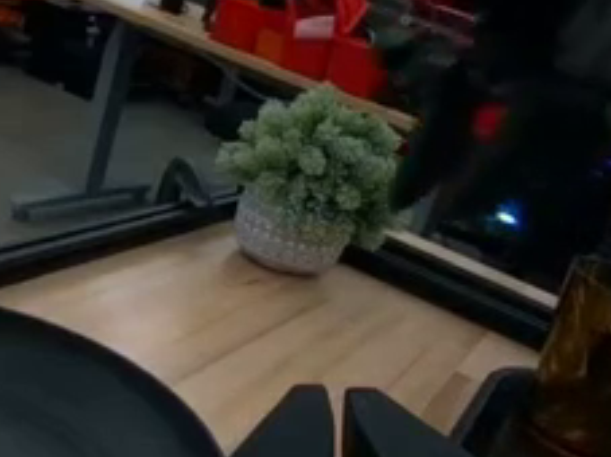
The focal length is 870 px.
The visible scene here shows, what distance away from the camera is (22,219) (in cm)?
309.1

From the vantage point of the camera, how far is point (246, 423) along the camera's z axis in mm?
468

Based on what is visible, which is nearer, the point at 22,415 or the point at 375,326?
the point at 22,415

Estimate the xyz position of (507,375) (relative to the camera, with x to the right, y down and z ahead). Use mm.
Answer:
(133, 98, 582)

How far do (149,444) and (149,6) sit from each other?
2.921 metres

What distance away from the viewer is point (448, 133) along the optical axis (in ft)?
1.522

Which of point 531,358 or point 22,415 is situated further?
point 531,358

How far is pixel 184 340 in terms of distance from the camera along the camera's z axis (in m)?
0.542

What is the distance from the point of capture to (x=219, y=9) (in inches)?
110.95

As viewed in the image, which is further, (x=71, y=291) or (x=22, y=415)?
(x=71, y=291)

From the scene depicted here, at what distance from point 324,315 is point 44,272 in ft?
0.686

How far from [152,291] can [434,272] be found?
0.948ft

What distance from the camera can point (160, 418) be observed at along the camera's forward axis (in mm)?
401

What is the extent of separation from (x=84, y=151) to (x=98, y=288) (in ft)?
11.850

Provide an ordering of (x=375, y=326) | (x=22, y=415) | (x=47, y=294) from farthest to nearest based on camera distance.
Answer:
(x=375, y=326) → (x=47, y=294) → (x=22, y=415)

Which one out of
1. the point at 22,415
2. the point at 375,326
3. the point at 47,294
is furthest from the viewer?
the point at 375,326

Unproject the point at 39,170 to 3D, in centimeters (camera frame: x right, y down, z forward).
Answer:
(-111.3, -23.7, 359.7)

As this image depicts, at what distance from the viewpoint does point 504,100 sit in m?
0.430

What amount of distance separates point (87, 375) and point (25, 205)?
287.6cm

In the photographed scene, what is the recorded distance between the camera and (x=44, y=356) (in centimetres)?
43.0

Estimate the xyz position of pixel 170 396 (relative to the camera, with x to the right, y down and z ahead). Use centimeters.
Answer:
(-6.4, 8.0, 40.5)

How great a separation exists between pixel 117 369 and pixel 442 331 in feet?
1.148

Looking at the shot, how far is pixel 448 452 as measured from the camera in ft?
0.279
